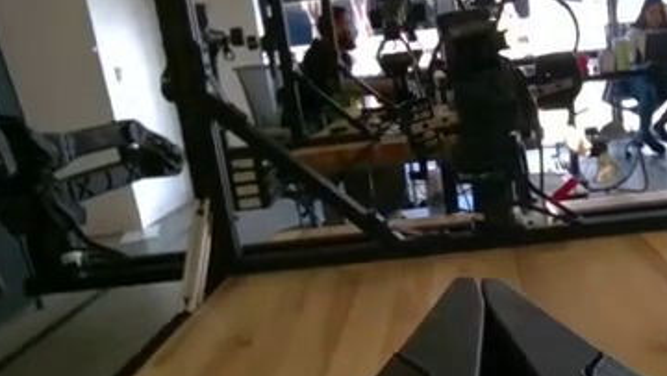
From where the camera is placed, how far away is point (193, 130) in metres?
0.796

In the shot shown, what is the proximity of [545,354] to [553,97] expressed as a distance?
576mm

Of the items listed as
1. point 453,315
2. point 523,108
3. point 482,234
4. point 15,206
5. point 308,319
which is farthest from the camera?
point 15,206

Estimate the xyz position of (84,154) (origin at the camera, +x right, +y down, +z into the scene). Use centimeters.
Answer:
(-37.0, -4.9, 98.7)

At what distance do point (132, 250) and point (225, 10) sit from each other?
1620mm

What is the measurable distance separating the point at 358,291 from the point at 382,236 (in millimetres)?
112

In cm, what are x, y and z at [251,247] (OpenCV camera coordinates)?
(-11.2, 8.4, 88.3)

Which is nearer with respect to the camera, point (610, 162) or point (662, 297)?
point (662, 297)

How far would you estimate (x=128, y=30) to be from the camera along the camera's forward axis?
12.664ft

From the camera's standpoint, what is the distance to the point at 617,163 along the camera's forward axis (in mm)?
3773

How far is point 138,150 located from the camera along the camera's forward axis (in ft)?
3.432

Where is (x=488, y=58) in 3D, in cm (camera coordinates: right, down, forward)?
(15.8, -13.3, 60.5)

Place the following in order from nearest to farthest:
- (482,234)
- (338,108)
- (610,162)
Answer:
(482,234)
(338,108)
(610,162)

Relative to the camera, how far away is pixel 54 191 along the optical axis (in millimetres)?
886

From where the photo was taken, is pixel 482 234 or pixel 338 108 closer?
pixel 482 234

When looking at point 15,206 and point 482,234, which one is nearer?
point 482,234

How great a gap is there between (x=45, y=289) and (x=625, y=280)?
2.444 ft

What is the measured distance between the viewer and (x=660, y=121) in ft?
12.629

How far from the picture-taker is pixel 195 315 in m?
0.714

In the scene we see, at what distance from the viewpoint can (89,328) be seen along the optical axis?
2.956m

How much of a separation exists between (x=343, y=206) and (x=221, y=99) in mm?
201

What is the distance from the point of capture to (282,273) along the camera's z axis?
81.3cm

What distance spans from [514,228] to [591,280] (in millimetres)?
161
